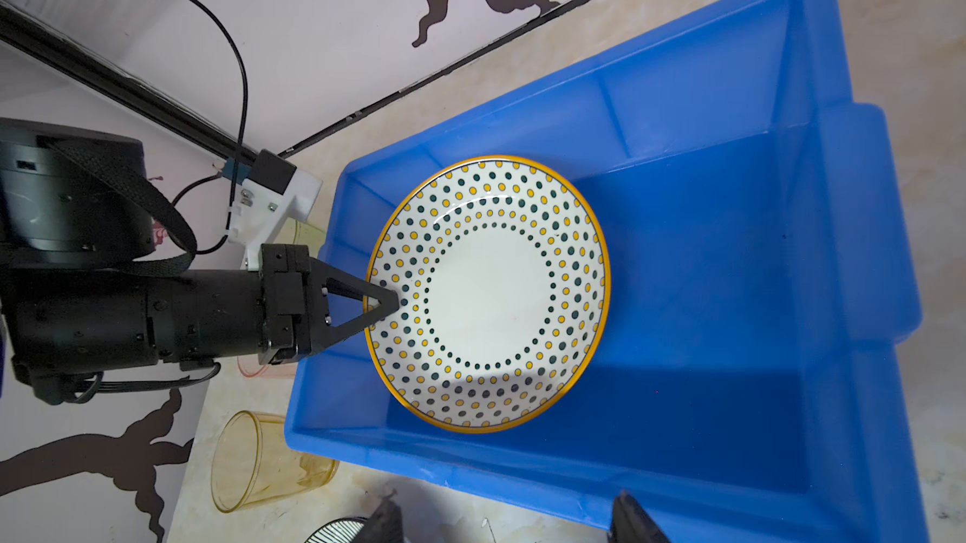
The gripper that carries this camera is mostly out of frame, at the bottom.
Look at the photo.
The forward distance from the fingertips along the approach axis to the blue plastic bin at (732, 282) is 15.5 centimeters.
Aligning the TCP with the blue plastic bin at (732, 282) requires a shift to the right.
